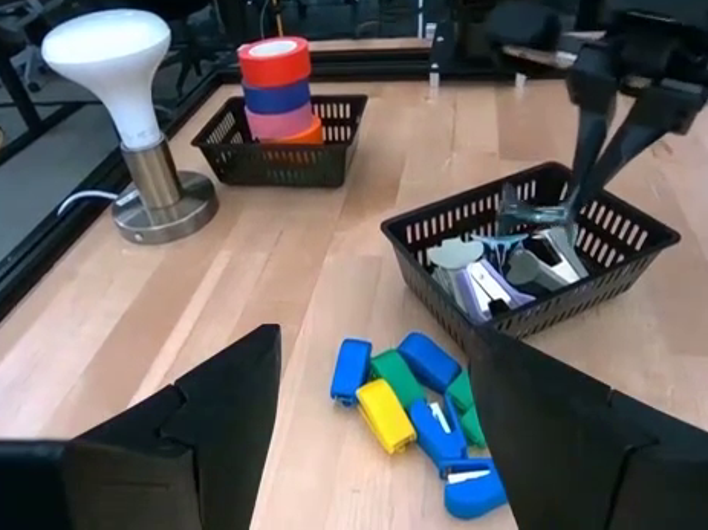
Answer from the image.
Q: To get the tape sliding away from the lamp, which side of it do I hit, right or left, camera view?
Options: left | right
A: left
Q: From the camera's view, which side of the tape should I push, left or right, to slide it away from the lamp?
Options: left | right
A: left
